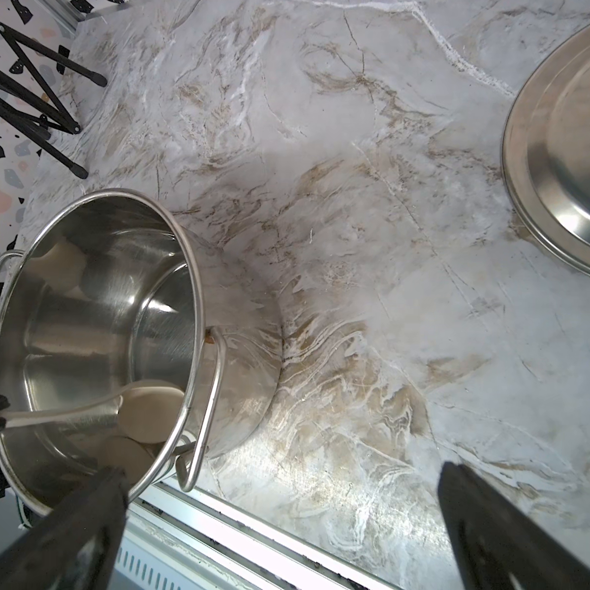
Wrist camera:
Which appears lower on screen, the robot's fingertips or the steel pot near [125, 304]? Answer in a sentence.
In the photo, the robot's fingertips appear lower than the steel pot near [125, 304].
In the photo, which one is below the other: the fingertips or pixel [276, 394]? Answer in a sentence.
The fingertips appear below pixel [276, 394] in the photo.
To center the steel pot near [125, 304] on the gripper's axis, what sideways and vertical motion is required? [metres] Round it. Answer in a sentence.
To center the steel pot near [125, 304] on the tool axis, the gripper moves 0.23 m left and 0.13 m down.
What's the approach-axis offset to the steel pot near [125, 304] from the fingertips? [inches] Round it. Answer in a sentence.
Along the tool axis, the steel pot near [125, 304] sits beyond the tool tip by 13 in.
